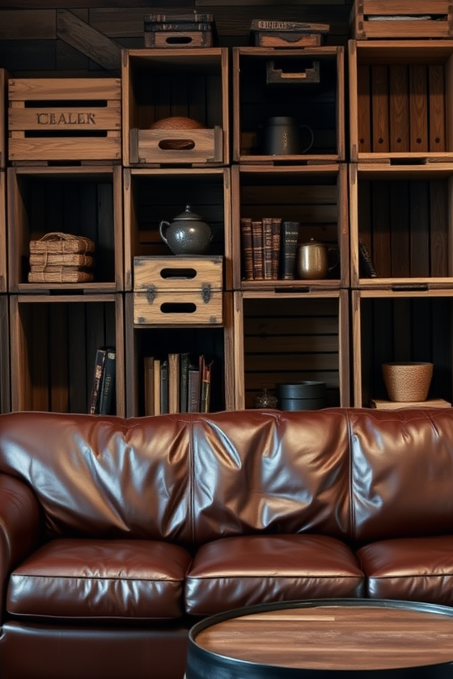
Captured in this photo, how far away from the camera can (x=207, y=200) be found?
16.1 ft

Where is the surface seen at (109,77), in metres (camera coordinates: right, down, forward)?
(-0.51, -1.15, 4.86)

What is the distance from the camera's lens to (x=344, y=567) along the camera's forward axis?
11.4 ft

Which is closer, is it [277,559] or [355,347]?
[277,559]

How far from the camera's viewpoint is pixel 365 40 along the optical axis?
4.52m

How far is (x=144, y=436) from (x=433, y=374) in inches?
56.7

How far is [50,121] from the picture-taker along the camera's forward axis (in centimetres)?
459

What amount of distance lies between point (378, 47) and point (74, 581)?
249 cm

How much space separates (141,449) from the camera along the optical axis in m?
4.02

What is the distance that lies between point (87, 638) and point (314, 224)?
87.4 inches

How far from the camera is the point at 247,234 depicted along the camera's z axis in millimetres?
4576

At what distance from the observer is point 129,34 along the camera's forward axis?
4.88m

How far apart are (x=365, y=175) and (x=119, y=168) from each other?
104 centimetres

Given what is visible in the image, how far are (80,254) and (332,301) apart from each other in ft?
3.76

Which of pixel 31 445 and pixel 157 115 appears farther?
pixel 157 115

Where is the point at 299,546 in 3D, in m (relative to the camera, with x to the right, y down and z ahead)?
(0.25, 0.70, 3.70)

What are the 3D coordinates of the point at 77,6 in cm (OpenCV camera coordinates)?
(-66, -147, 489)

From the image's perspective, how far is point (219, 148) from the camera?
4.51 metres

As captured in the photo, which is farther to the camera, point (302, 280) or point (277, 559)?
point (302, 280)

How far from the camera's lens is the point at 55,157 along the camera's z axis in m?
4.59

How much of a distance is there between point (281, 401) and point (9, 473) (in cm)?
122
